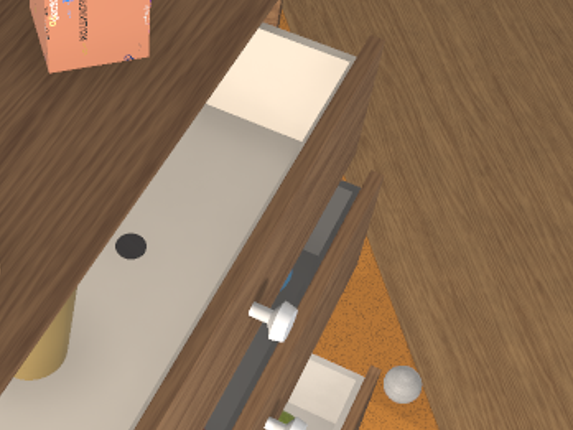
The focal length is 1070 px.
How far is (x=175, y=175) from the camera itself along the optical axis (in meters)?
0.860

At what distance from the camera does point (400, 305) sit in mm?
2159

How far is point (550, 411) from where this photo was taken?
6.737ft

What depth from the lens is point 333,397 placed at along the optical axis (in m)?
1.166

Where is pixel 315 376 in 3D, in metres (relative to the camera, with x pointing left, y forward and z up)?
(-0.030, 1.150, -0.172)

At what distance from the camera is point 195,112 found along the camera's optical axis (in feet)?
2.366

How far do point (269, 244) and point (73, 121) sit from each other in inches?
6.13

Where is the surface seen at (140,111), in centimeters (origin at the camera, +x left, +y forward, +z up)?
(9.8, 71.6, 7.0)

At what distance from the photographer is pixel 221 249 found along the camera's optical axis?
82.0 cm

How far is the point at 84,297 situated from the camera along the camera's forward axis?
2.549 ft

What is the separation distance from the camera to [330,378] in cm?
114.0

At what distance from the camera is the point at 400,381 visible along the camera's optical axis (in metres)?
1.212

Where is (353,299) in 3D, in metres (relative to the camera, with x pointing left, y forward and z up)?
(-0.080, 1.323, -0.103)
